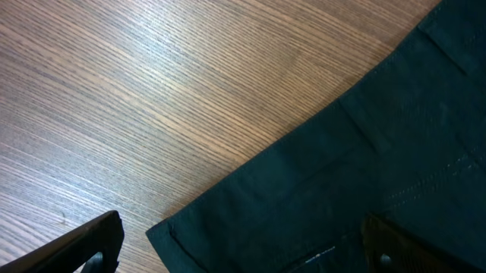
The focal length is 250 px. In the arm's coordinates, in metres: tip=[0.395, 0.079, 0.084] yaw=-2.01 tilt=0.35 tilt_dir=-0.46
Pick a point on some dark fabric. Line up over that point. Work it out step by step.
Dark fabric: at (383, 156)
Going straight down, the gripper lands at: (241, 167)
Offset right in the picture ≈ 0.112 m
Offset up in the picture ≈ 0.009 m
Picture right, in the arm's axes = (cos(yaw), sin(yaw)) = (cos(-2.01), sin(-2.01)) = (-0.425, -0.905)
Picture up, in the arm's axes = (-sin(yaw), cos(yaw)) = (0.905, -0.425)
Move = offset right · picture right + offset up · picture up = 0.112 · (-0.425, -0.905) + 0.009 · (0.905, -0.425) = (-0.039, -0.105) m
New position = tip + move = (0.395, 0.079) + (-0.039, -0.105) = (0.356, -0.026) m
Distance to move = √((-0.039)² + (-0.105)²) = 0.112 m
Lined up before the move (within 0.02 m)? 0.112 ≥ 0.02, so no
